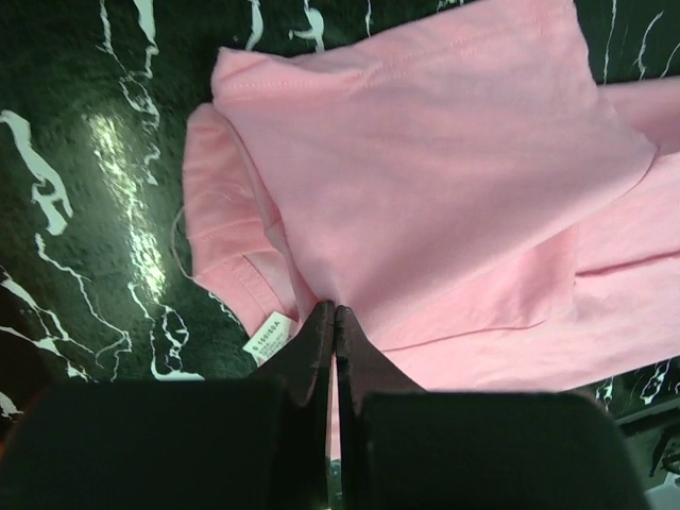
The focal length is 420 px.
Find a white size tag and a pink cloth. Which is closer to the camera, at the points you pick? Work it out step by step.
White size tag: pixel (268, 340), depth ≈ 23.7 cm
Pink cloth: pixel (436, 175), depth ≈ 21.3 cm
Depths: 21.3 < 23.7
Answer: pink cloth
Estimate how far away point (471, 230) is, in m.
0.204
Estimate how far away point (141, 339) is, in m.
0.219
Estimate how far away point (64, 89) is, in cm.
16.2
